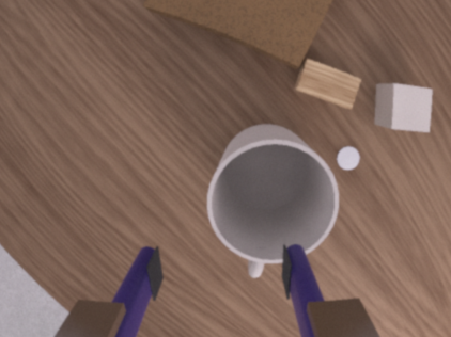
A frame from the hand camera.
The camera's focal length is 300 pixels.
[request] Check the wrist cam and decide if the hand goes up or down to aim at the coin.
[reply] up
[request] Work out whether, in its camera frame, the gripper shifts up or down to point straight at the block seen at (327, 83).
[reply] up
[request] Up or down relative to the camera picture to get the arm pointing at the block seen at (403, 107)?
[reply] up
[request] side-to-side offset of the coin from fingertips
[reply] 4.7 inches right
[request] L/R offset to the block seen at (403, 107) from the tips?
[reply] 6.1 inches right
